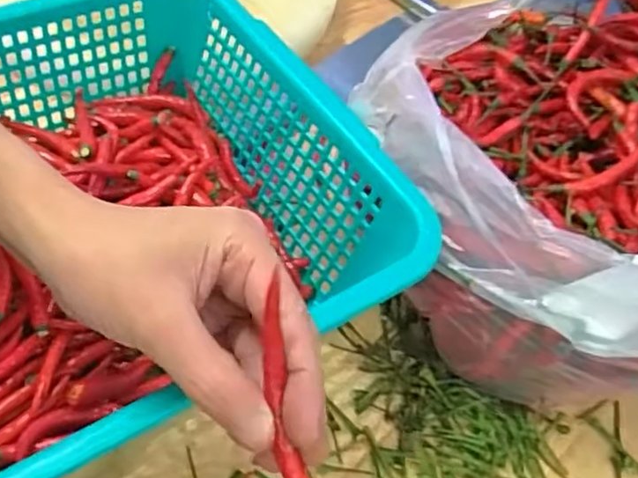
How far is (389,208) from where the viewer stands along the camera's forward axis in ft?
1.33

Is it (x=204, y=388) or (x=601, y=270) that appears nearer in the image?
(x=204, y=388)

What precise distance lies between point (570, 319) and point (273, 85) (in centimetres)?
22.4

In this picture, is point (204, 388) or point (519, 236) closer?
point (204, 388)

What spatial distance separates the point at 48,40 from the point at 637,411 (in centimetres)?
46.1

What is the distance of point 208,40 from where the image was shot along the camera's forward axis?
1.617 ft

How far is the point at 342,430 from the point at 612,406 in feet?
0.57

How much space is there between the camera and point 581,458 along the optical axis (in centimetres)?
45.4

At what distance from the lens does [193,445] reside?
15.79 inches

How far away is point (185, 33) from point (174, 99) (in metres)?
0.05

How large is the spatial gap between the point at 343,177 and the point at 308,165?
0.03 meters

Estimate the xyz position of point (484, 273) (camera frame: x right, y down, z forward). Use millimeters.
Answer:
(84, 17, 379)

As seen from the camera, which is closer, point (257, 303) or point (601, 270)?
point (257, 303)

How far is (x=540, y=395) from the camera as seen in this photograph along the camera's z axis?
435 millimetres

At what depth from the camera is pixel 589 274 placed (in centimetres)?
37.6

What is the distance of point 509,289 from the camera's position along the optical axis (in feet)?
1.23

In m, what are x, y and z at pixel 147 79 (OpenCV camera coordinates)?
(-0.137, -0.128, 0.520)

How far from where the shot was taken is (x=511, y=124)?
1.688 ft

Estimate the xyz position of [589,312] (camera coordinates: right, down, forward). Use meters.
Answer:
(0.135, 0.037, 0.380)

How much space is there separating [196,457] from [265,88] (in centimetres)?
24.1

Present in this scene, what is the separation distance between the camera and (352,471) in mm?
414
